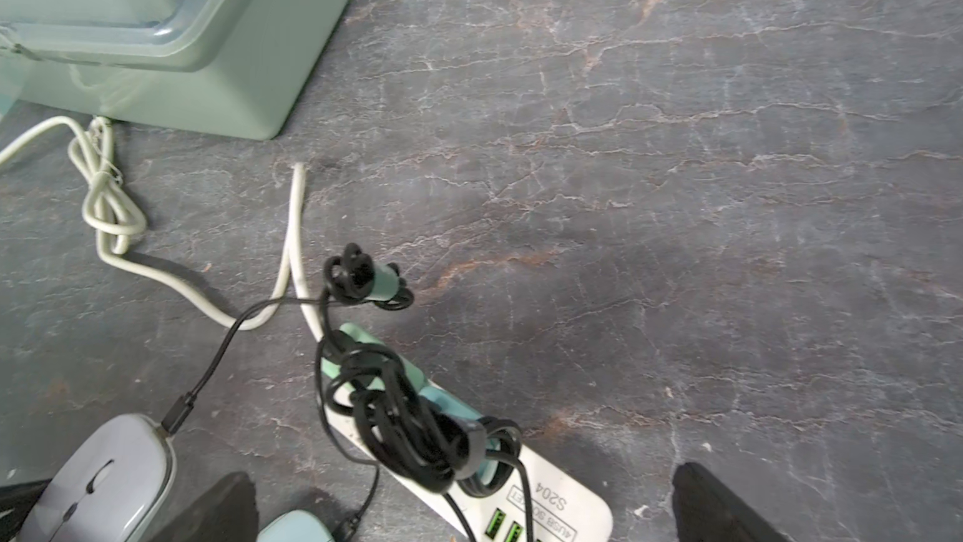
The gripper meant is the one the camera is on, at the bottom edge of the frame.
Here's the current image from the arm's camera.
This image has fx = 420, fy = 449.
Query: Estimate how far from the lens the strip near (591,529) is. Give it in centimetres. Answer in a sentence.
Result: The distance from the camera to the strip near (591,529) is 19.6 centimeters.
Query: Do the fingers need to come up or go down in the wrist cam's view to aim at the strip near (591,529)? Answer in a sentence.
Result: In the wrist camera image, pointing straight at the strip near (591,529) requires the gripper to move down.
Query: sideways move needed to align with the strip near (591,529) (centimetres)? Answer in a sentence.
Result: Relative to the jaws, the side-to-side position of the strip near (591,529) is 6.1 centimeters right.
